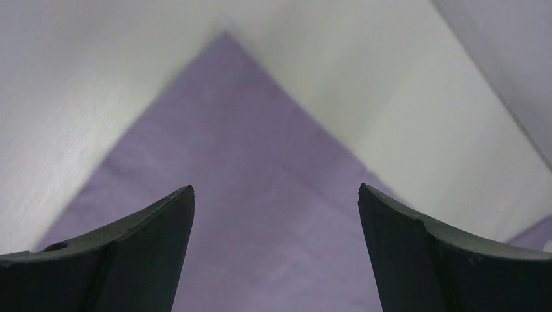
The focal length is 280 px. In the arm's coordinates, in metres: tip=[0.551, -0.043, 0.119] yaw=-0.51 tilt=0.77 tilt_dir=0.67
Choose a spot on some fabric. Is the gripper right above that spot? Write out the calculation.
Fabric: pixel (224, 138)
Spot straight below the gripper: (237, 159)
Gap right in the image ≈ -0.011 m
Gap up in the image ≈ 0.019 m
Image right, in the arm's axes = (cos(yaw), sin(yaw)) = (cos(-0.51), sin(-0.51)) = (0.873, -0.488)
Image up, in the arm's axes = (-sin(yaw), cos(yaw)) = (0.488, 0.873)
Move = gap right * image right + gap up * image up = -0.011 * (0.873, -0.488) + 0.019 * (0.488, 0.873) = (0.000, 0.022) m
Goal = tip + move = (0.551, -0.043) + (0.000, 0.022) = (0.551, -0.021) m
Length of the move = sqrt(0.000^2 + 0.022^2) = 0.022 m
Lined up (within 0.02 m)? 0.022 >= 0.02, so no
